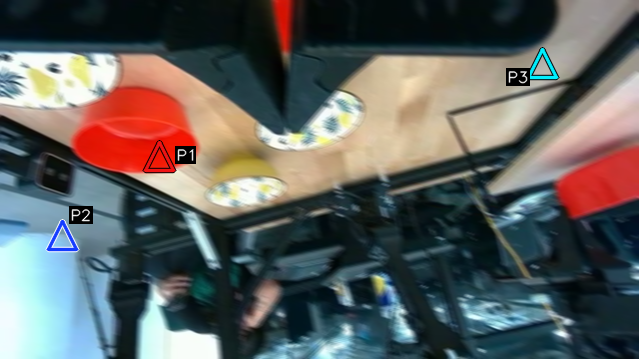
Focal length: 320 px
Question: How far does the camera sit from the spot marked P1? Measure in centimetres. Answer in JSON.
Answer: {"answer_cm": 40.0}

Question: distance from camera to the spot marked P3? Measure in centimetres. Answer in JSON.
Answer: {"answer_cm": 44.9}

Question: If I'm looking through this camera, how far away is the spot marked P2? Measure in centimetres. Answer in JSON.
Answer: {"answer_cm": 298.2}

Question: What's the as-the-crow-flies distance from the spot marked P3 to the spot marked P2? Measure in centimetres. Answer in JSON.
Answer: {"answer_cm": 376.4}

